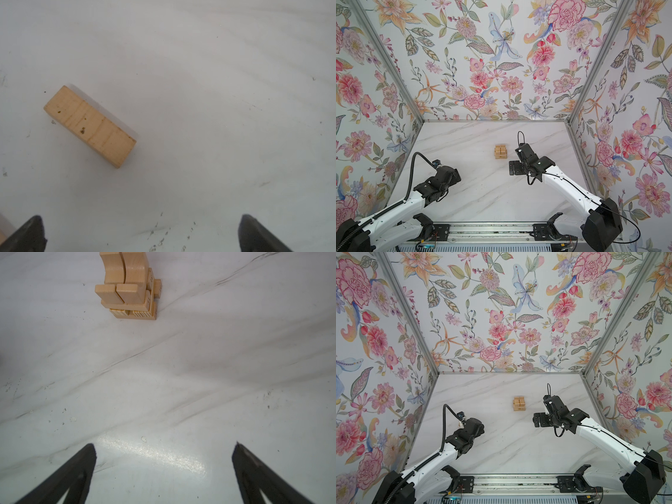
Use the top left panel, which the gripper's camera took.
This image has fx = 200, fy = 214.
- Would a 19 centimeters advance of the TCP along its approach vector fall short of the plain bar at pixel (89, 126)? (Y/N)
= N
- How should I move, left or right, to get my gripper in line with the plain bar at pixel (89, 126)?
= left
